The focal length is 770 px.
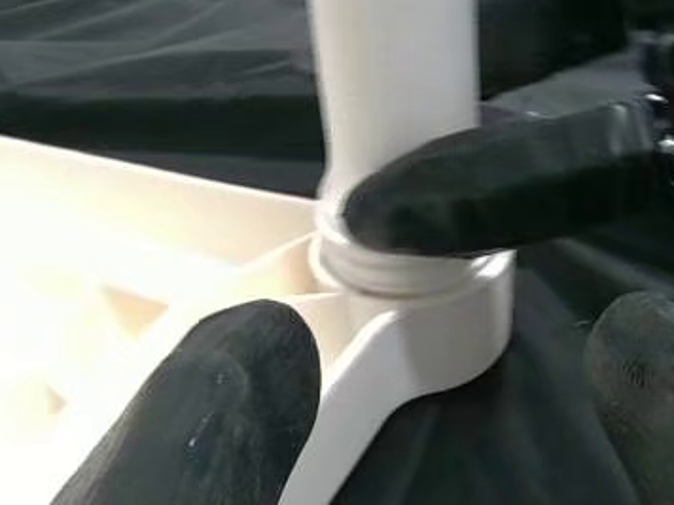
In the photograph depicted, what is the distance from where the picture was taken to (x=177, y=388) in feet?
0.237

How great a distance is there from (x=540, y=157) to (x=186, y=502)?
0.109 metres

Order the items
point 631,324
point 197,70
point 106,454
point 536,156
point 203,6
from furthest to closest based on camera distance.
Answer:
1. point 203,6
2. point 197,70
3. point 536,156
4. point 631,324
5. point 106,454

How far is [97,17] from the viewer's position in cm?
48.1

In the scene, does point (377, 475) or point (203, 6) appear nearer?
point (377, 475)

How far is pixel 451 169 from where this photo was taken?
15.6cm

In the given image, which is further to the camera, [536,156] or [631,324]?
[536,156]

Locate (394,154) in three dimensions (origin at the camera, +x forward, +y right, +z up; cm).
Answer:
(17.9, 1.4, 2.3)

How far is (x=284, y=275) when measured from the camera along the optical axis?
22.0 cm

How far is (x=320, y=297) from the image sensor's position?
7.73 inches

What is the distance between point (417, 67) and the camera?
0.557 feet

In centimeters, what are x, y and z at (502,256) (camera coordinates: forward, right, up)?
(19.4, 4.2, -0.1)

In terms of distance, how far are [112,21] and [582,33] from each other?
0.346 meters

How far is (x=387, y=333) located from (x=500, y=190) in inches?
2.00

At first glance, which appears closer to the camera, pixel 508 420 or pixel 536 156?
pixel 536 156

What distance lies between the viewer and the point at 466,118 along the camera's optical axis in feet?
0.591

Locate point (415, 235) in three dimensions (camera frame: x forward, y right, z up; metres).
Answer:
(0.162, 0.017, 0.003)

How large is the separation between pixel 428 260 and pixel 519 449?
0.054 metres

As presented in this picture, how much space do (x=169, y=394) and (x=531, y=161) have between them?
0.099 metres

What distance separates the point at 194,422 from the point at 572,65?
6.55 inches

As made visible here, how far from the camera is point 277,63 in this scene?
30.5 cm

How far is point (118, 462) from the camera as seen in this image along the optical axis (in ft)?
0.209

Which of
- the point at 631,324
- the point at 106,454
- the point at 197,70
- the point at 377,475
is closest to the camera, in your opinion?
the point at 106,454
